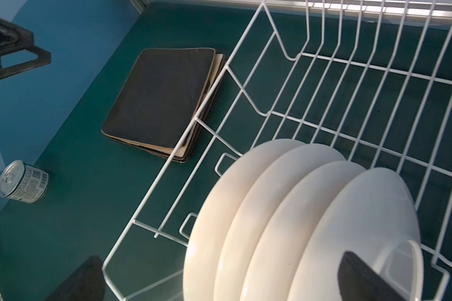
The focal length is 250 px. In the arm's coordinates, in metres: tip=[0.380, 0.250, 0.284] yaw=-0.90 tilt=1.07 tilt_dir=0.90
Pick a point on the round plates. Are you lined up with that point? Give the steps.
Round plates: pixel (282, 228)
Spot straight below the gripper: (266, 275)
Offset right in the image ≈ 0.014 m
Offset up in the image ≈ 0.026 m
Image right, in the arm's axes = (cos(yaw), sin(yaw)) = (cos(-0.90), sin(-0.90)) = (0.622, -0.783)
Image up, in the arm's axes = (-sin(yaw), cos(yaw)) = (0.783, 0.622)
Move = offset right * image right + offset up * image up = 0.014 * (0.622, -0.783) + 0.026 * (0.783, 0.622) = (0.029, 0.005) m
Target = tip + move = (0.380, 0.250) + (0.029, 0.005) = (0.409, 0.255) m
Length of the move = sqrt(0.029^2 + 0.005^2) = 0.029 m
Lined up (within 0.02 m)? 0.029 >= 0.02, so no
